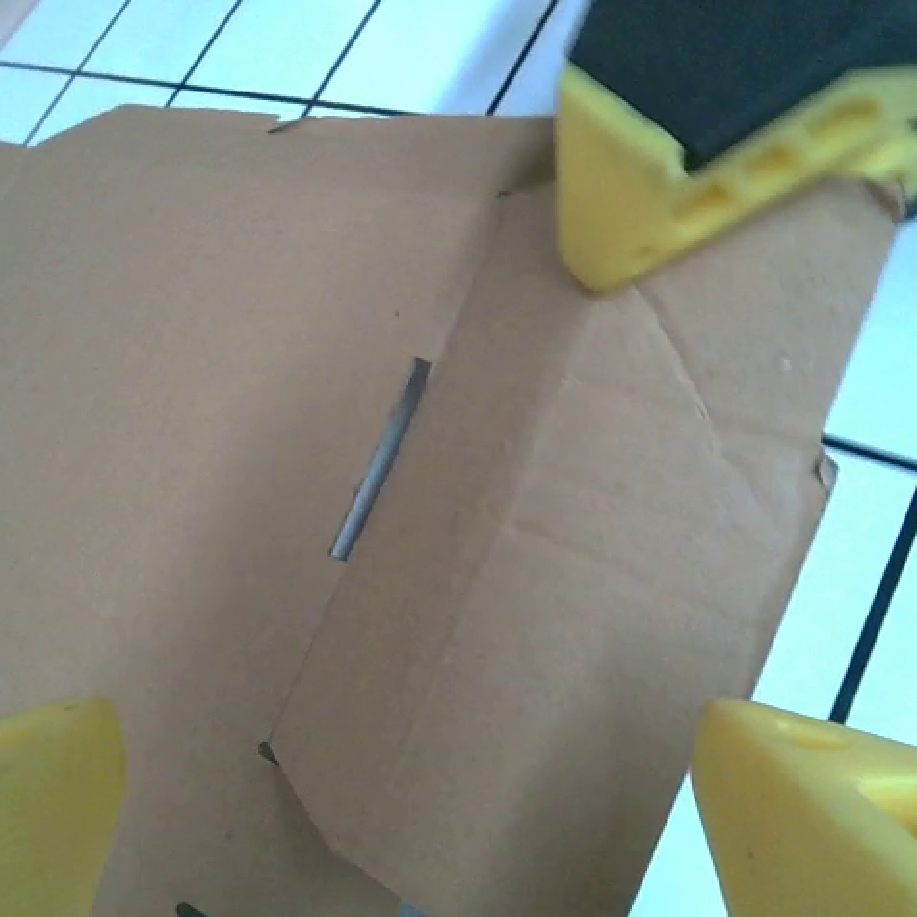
Query: What is the distance that the fingertips are from the cardboard box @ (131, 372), in centimetres? Round it. Tell me briefly.
Result: 21 centimeters in a straight line.
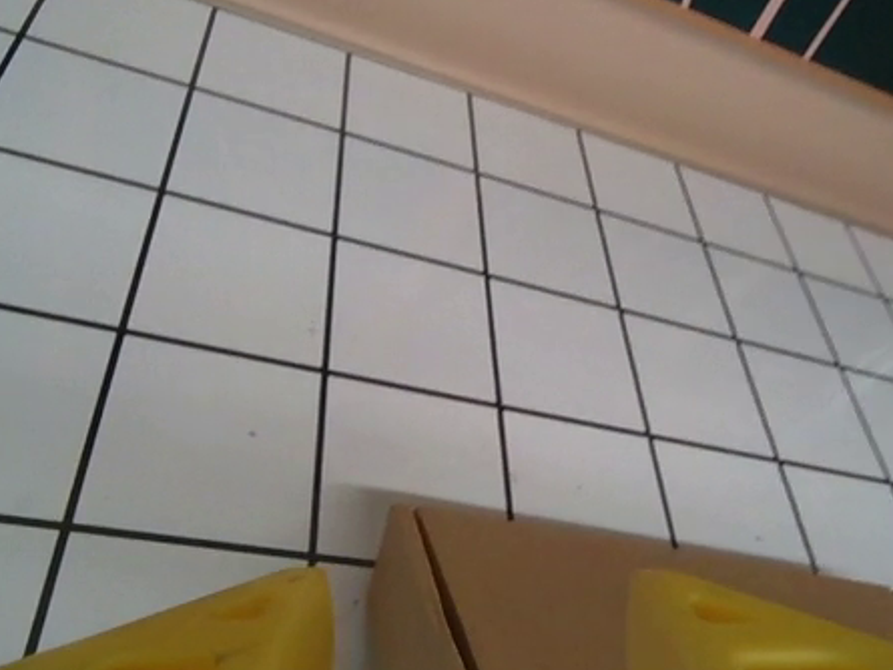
Query: What is the distance that the fingertips are from the cardboard box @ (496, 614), in centimetres? Round it. Tell me briefly.
Result: 21 centimeters in a straight line.
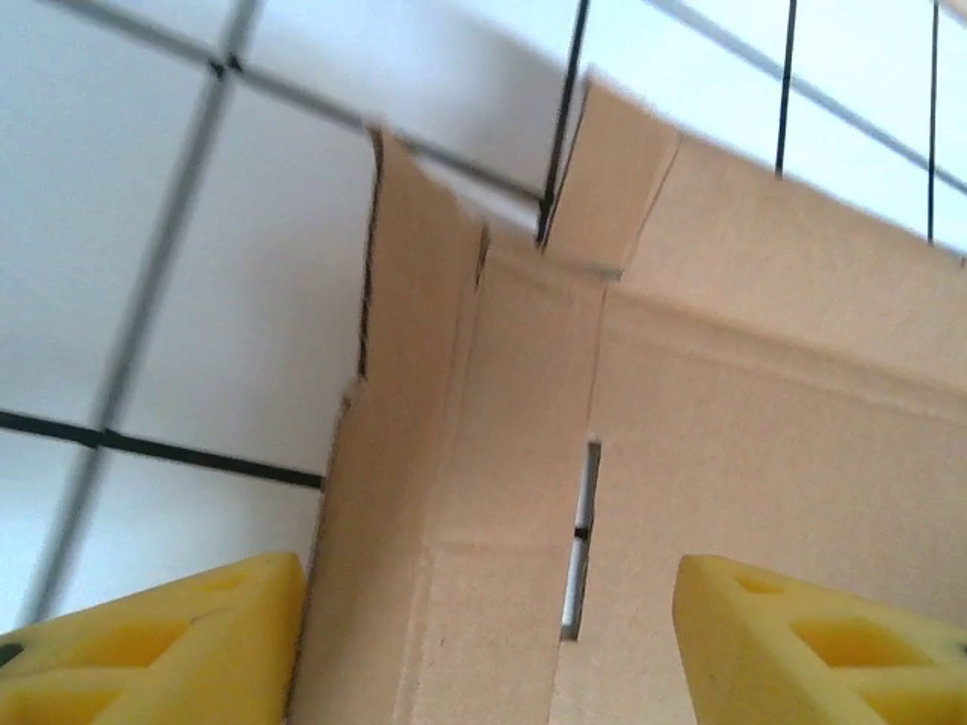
Query: What is the distance that the fingertips are from the brown corrugated cardboard box @ (753, 340), in centimetres? Round it. Tell me briefly.
Result: 17 centimeters in a straight line.
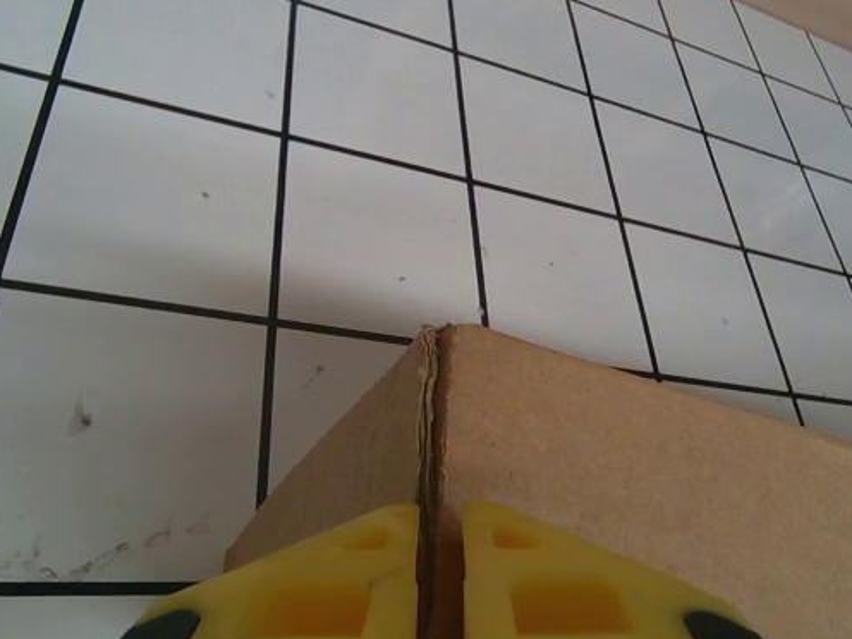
Query: What is the distance that the fingertips are from the cardboard box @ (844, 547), in centimetres? Round it. Tell me briefly.
Result: 8 centimeters in a straight line.
